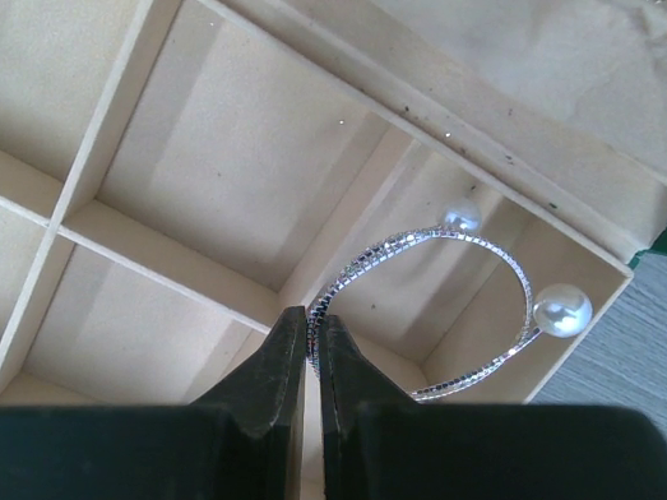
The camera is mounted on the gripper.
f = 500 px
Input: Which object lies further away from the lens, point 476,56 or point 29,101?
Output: point 29,101
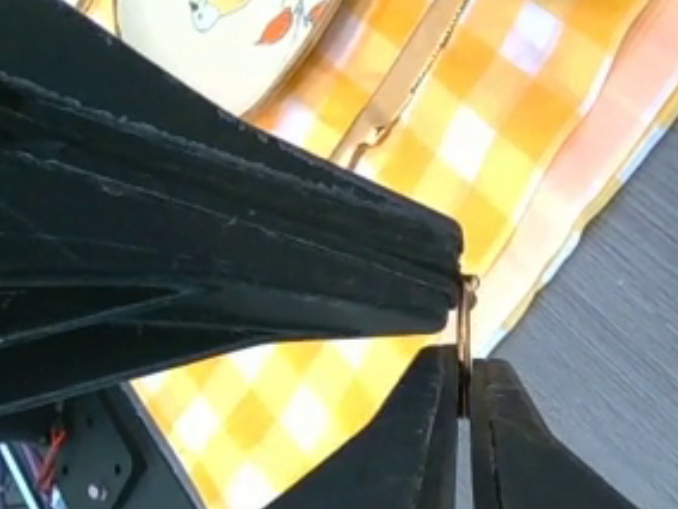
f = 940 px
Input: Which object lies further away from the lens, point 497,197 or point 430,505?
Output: point 497,197
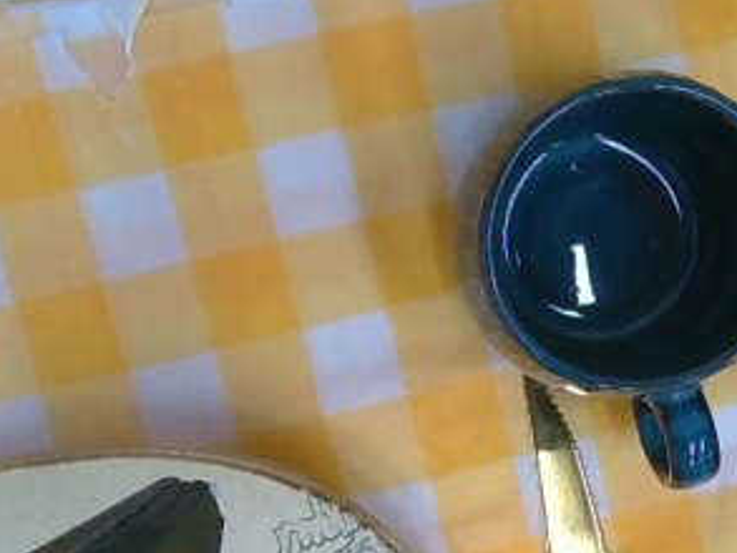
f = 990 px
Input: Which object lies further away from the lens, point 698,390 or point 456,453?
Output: point 456,453
